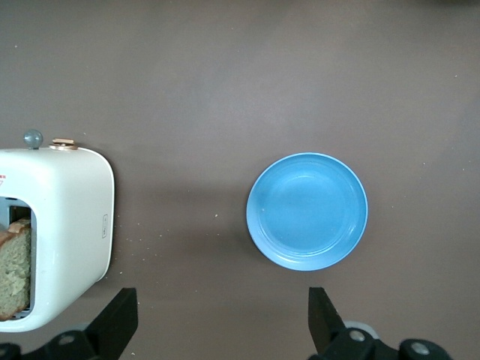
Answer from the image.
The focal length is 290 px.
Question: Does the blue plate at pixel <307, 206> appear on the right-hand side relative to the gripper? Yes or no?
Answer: yes

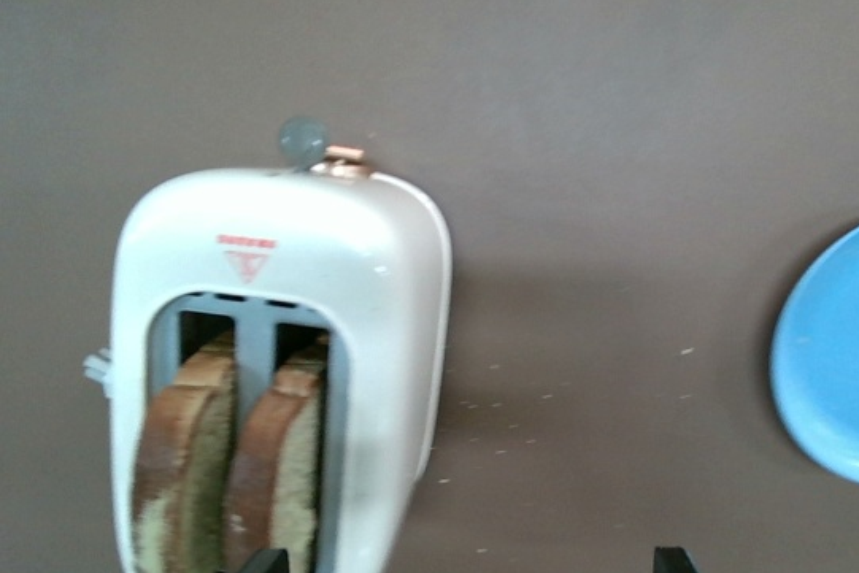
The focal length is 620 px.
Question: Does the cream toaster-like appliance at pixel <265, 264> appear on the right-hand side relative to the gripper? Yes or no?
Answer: no

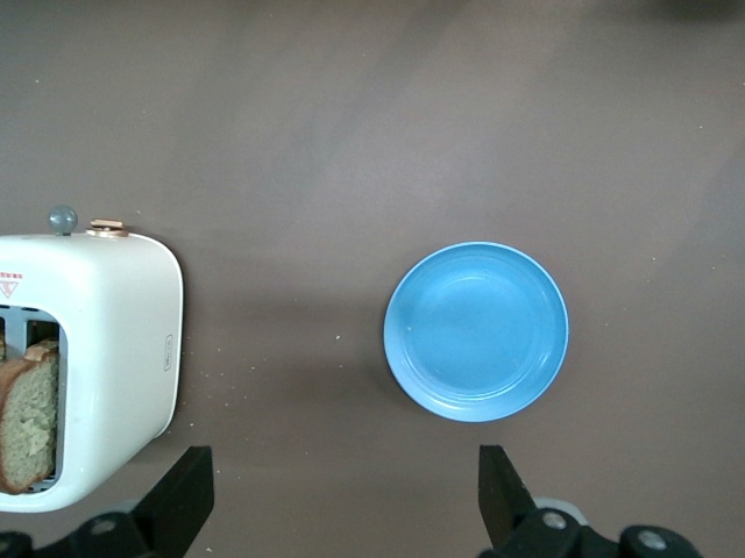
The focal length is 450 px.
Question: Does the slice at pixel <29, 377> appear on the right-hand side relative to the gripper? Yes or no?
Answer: no

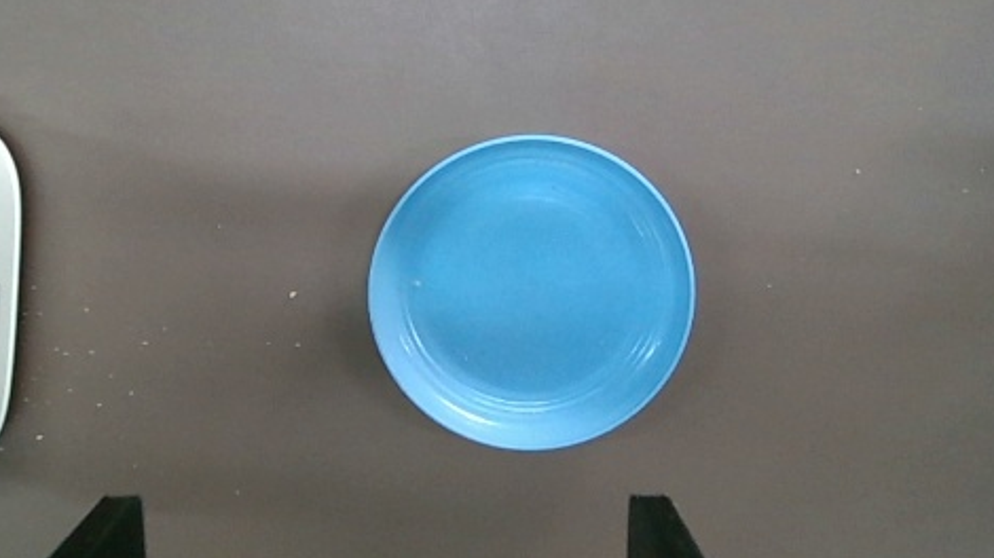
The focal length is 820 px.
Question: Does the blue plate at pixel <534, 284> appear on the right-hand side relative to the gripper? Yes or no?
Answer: yes

